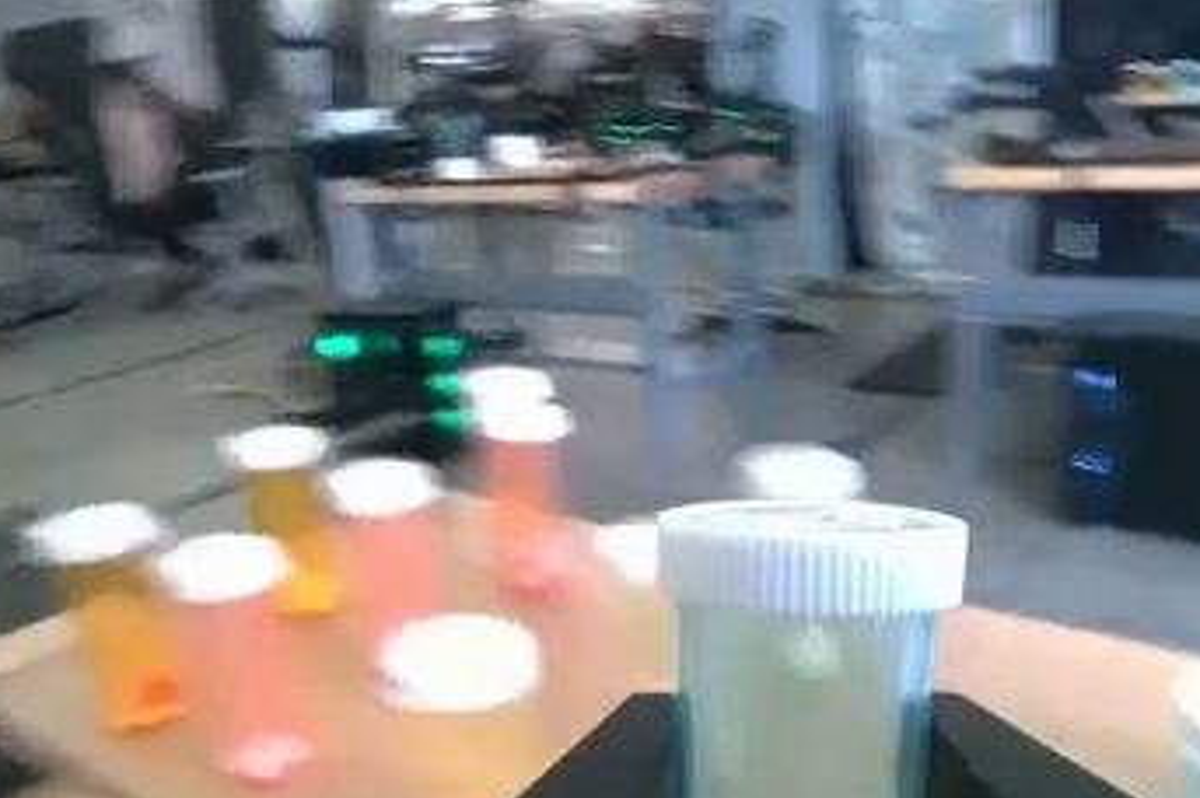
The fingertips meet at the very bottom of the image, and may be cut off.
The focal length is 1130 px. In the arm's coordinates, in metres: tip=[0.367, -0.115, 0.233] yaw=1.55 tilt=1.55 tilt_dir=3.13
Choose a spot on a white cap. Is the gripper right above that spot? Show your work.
White cap: at (813, 558)
Spot straight below the gripper: (784, 749)
Offset right in the picture ≈ 0.003 m
Offset up in the picture ≈ -0.008 m, after correcting for the viewing angle (in raw pixels, the point is above the landing spot)
Picture right, in the arm's axes = (cos(yaw), sin(yaw)) = (cos(1.55), sin(1.55)) = (0.021, 1.000)
Picture up, in the arm's axes = (-sin(yaw), cos(yaw)) = (-1.000, 0.021)
Move = offset right × picture right + offset up × picture up = 0.003 × (0.021, 1.000) + (-0.008) × (-1.000, 0.021) = (0.008, 0.003) m
New position = tip + move = (0.367, -0.115) + (0.008, 0.003) = (0.375, -0.112) m
Distance to move = √(0.008² + 0.003²) = 0.009 m
Lined up (within 0.02 m)? 0.009 < 0.02, so yes
